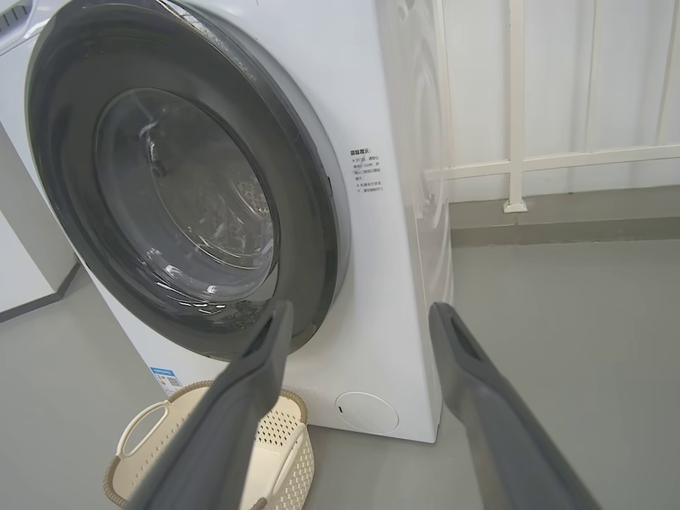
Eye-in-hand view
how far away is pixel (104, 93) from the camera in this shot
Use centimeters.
40.8
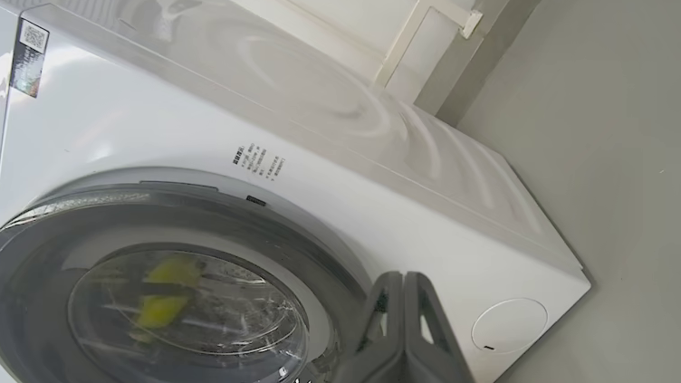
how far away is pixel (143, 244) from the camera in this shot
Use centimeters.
47.1
